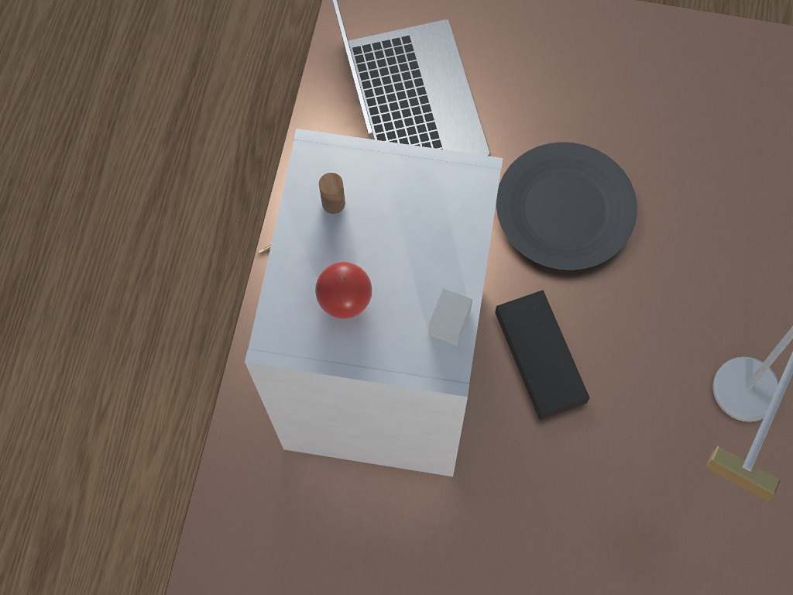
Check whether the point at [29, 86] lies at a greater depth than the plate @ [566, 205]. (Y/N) Y
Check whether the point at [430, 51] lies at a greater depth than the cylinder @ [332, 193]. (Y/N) Y
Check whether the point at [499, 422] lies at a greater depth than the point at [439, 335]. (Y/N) Y
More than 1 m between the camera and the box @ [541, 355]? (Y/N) Y
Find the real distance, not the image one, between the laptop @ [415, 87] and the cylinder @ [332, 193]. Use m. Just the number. 0.72
